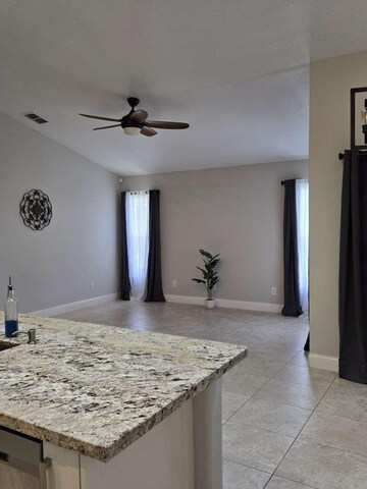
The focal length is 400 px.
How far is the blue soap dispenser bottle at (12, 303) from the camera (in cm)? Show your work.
Edge pixels: (10, 276), (11, 337)
True span: about 28.8 cm
Span in the image = sqrt((11 - 10)^2 + (337 - 276)^2) = 61 px
Depth = focal length * true span / span in the image = 400 * 28.8 / 61 = 188.9 cm
